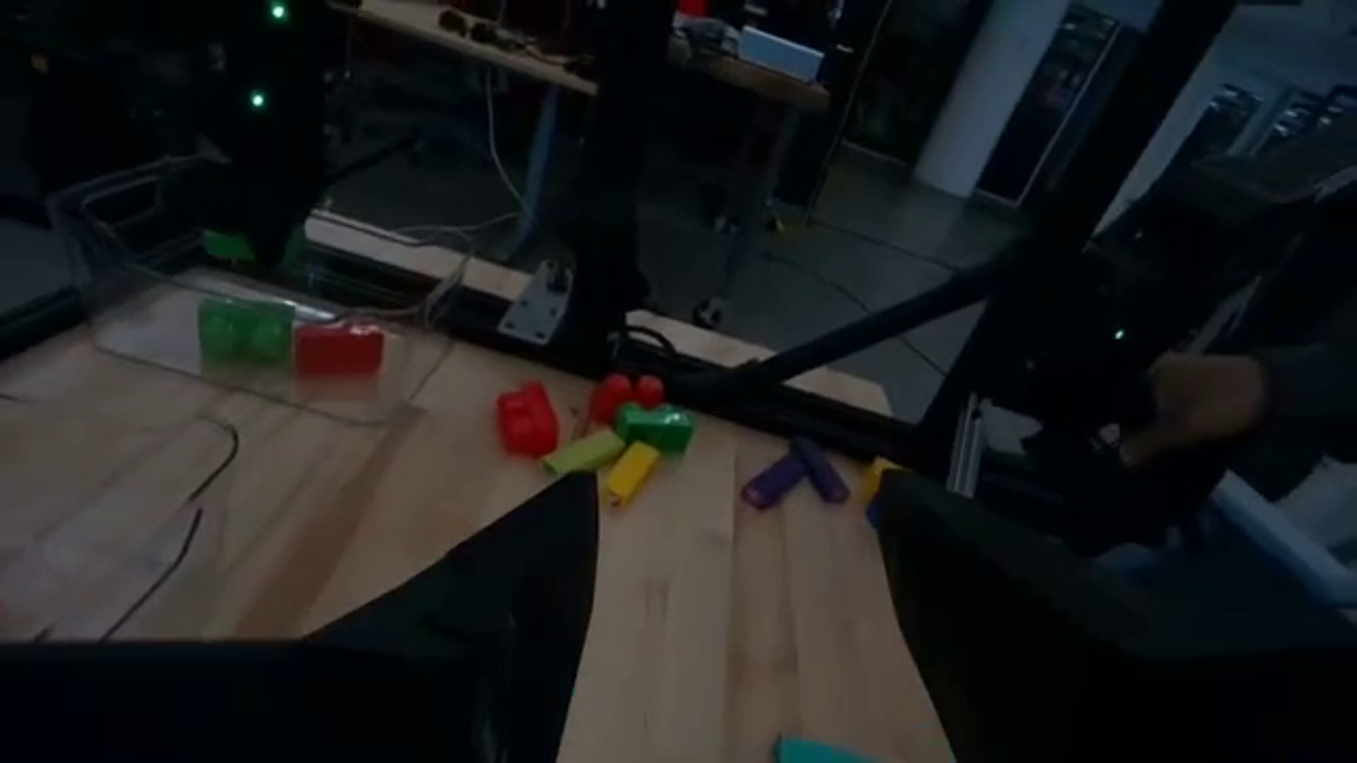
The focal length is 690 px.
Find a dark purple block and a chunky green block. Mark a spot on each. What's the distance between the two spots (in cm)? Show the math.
Dark purple block: pixel (766, 488), depth ≈ 59.6 cm
Chunky green block: pixel (662, 427), depth ≈ 59.0 cm
Difference across the image ≈ 10.4 cm
Depth difference = 59.6 − 59.0 = 0.6 cm
Total distance = √(difference across the image² + depth difference²) = √(10.4² + 0.6²) = 10.4 cm
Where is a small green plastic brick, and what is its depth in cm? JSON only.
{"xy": [590, 452], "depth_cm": 55.2}
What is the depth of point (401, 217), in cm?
287.0
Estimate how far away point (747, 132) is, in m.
3.407
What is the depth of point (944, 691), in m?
0.087
